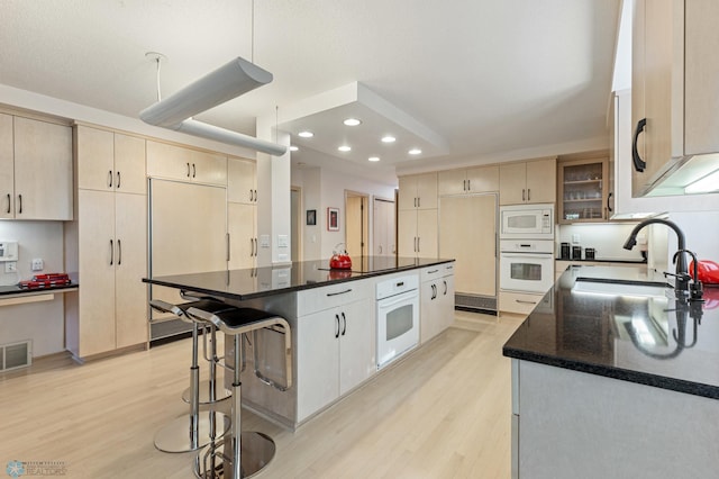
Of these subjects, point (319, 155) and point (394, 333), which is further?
point (319, 155)

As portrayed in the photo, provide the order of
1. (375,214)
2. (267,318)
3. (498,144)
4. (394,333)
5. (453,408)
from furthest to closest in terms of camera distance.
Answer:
(375,214) → (498,144) → (394,333) → (453,408) → (267,318)

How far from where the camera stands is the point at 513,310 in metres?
4.62

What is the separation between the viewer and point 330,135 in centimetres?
337

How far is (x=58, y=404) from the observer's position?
2299 millimetres

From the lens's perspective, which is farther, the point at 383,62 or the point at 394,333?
the point at 394,333

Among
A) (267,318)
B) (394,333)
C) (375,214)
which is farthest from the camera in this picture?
(375,214)

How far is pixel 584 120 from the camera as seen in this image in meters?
3.52

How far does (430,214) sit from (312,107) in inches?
121

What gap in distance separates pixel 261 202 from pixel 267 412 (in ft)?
6.27

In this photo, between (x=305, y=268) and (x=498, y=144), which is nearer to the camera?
(x=305, y=268)

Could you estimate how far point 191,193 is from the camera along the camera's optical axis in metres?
3.74

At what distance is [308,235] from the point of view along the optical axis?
5.78 metres

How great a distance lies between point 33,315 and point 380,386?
3.30 metres

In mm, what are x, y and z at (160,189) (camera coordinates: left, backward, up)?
(2128, -3512, 533)

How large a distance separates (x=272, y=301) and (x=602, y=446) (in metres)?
1.65

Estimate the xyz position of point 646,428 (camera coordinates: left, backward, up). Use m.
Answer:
(-0.61, -0.70, -0.40)

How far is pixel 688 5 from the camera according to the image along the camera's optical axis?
2.08 ft

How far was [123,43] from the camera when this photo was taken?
6.82 ft

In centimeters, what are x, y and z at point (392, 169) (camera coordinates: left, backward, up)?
(-59, -584, 125)

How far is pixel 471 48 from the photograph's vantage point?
2.15 metres

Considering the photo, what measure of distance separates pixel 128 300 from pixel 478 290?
173 inches

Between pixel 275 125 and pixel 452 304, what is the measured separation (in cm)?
276
